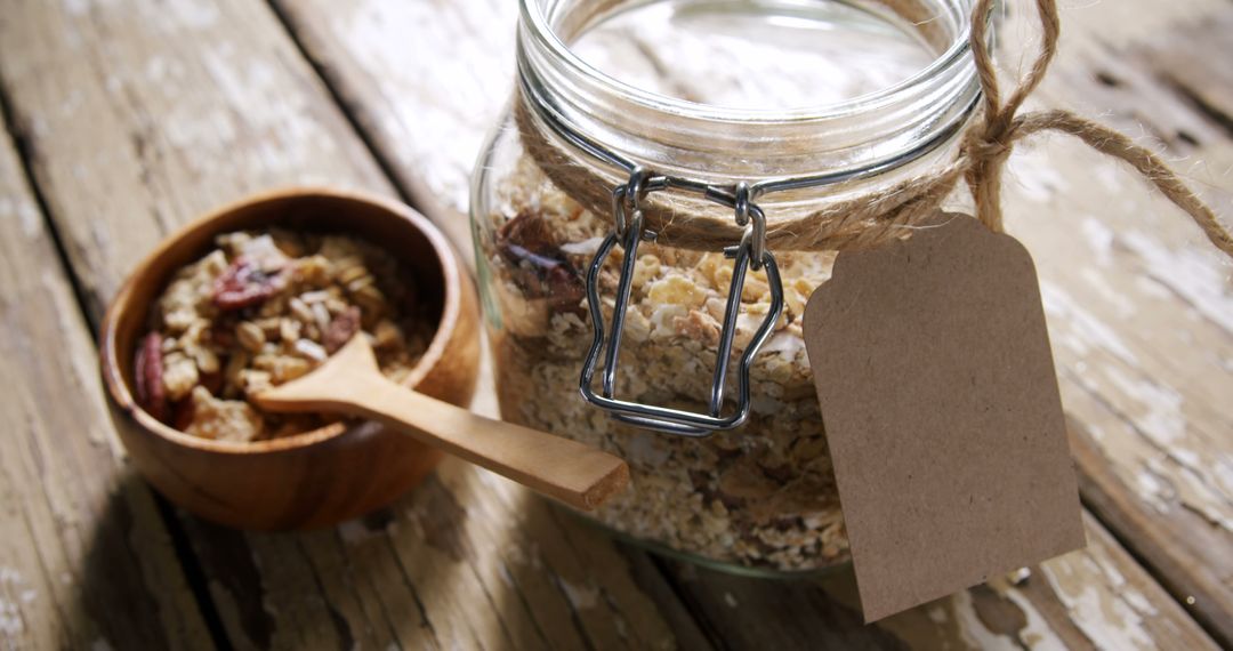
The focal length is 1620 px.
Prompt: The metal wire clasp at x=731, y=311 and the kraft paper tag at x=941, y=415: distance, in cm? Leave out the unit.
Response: 5.5

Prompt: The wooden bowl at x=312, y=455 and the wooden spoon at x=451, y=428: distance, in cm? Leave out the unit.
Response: 3.7

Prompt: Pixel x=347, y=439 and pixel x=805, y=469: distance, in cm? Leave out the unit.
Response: 11.1

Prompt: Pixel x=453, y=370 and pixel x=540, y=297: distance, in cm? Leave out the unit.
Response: 5.2

